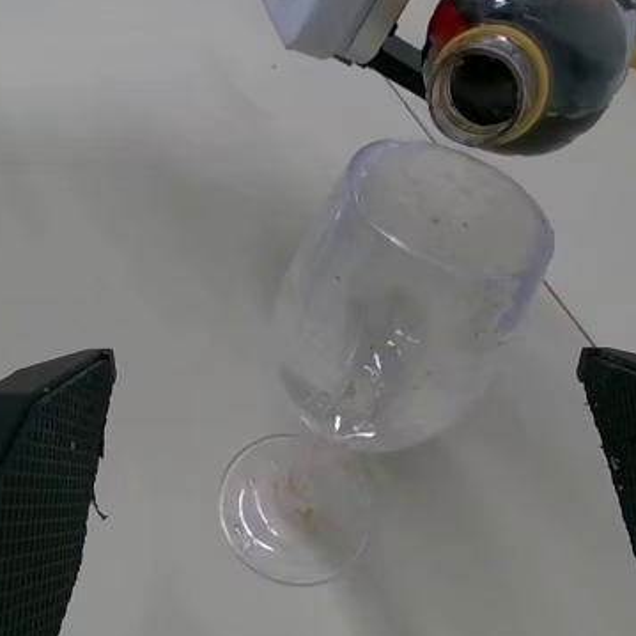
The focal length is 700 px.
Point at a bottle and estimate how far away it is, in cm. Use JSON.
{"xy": [530, 48], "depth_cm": 17.9}
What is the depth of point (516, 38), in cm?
17.8
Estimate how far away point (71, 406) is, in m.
0.085
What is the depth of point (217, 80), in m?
0.489
